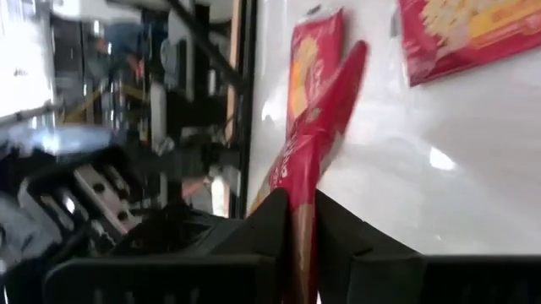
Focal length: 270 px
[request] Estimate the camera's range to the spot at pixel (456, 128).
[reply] 0.209 m.
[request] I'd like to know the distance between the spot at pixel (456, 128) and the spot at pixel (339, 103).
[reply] 0.155 m.
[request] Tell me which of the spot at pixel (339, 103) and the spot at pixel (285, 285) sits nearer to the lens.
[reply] The spot at pixel (285, 285).
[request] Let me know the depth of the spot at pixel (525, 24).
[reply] 0.163 m.
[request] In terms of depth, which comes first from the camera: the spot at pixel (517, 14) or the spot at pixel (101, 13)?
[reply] The spot at pixel (517, 14).
